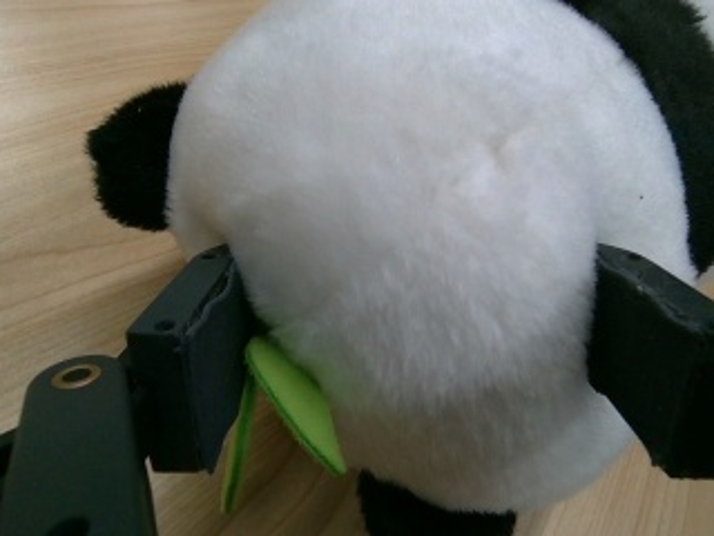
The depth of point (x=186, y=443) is 0.071 m.
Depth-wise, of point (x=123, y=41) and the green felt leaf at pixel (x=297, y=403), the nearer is the green felt leaf at pixel (x=297, y=403).
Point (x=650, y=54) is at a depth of 0.115 m.
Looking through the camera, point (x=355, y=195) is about 0.094 m away.
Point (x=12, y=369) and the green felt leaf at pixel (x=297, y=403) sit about 0.086 m from each other.
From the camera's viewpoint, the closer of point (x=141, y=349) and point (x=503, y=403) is point (x=141, y=349).
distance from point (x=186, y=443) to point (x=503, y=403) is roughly 0.060 m
